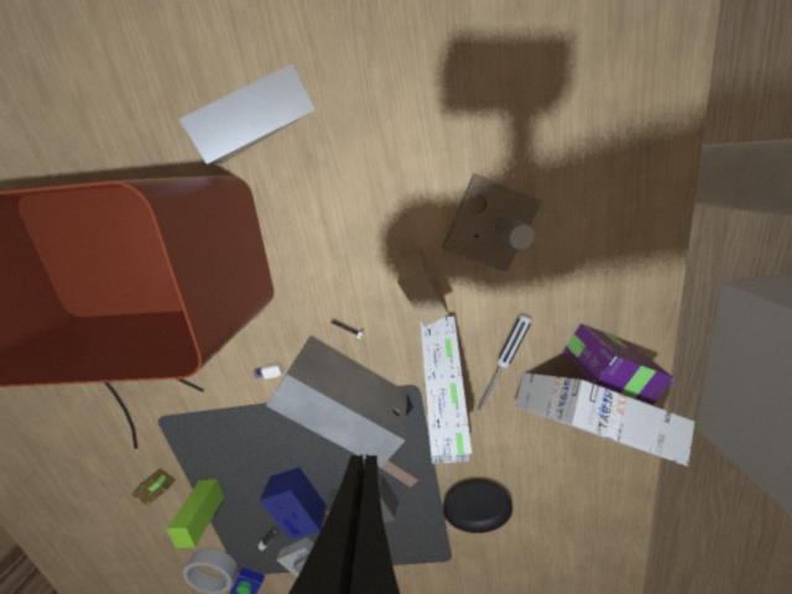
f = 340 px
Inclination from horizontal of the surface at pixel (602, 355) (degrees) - 90 deg
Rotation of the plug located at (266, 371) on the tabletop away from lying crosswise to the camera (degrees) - 13 deg
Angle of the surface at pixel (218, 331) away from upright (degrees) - 0 deg
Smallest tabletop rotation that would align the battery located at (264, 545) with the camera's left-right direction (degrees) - 53 deg
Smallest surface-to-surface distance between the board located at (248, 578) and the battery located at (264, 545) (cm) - 9 centimetres
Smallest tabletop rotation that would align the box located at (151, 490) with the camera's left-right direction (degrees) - 40 deg
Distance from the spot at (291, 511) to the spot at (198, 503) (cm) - 15 centimetres
